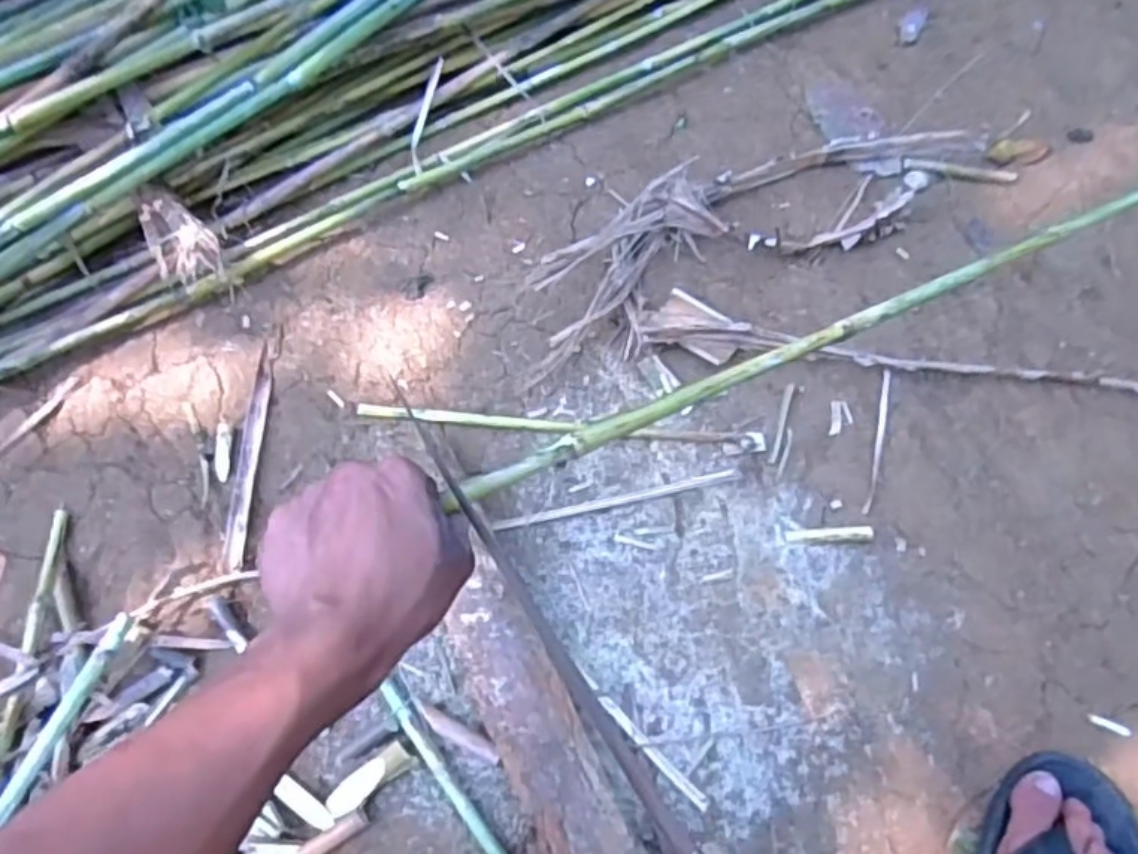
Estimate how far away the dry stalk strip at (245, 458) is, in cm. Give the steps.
Edges: (267, 343), (229, 572)
Real size ~ 21.2 cm
Size in the image = sqrt((267 - 229)**2 + (572 - 343)**2) = 232 px
Focal length ~ 840 px
Depth = focal length * real size / size in the image = 840 * 21.2 / 232 = 76.8 cm
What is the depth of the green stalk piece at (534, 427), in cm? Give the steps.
Edges: (354, 413), (764, 443)
Real size ~ 37.8 cm
Size in the image = sqrt((764 - 354)**2 + (443 - 413)**2) = 411 px
Depth = focal length * real size / size in the image = 840 * 37.8 / 411 = 77.3 cm
